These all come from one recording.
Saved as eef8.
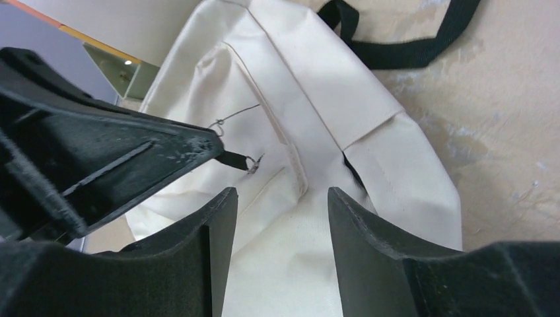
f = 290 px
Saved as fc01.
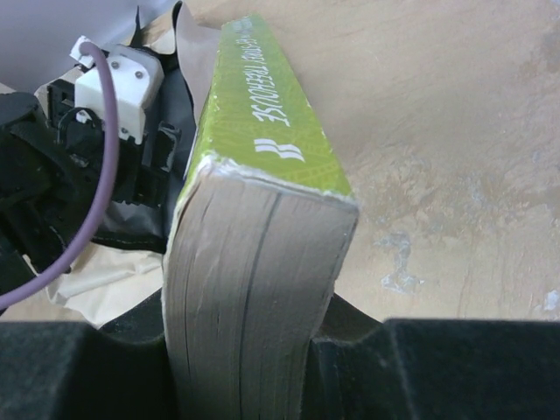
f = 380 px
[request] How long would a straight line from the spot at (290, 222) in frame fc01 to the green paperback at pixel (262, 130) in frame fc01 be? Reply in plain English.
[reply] It's about 0.027 metres.
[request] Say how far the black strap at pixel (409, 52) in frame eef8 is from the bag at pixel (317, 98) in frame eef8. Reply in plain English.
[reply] Roughly 0.096 metres in a straight line.
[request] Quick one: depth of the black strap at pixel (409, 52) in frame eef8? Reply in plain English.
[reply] 0.248 metres or so.
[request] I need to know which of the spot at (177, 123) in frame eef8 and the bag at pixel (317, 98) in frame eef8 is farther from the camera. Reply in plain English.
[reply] The bag at pixel (317, 98) in frame eef8.
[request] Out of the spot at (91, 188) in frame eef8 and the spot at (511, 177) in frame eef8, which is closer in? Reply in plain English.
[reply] The spot at (91, 188) in frame eef8 is closer to the camera.
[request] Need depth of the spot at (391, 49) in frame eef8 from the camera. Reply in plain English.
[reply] 0.259 metres or so.
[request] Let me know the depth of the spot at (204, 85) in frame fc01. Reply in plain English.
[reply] It's about 0.443 metres away.
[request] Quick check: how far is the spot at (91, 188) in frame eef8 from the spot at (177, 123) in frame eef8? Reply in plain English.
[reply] Roughly 0.057 metres in a straight line.
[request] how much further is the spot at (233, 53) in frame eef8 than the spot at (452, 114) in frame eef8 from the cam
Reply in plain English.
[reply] The spot at (233, 53) in frame eef8 is farther by 0.047 metres.
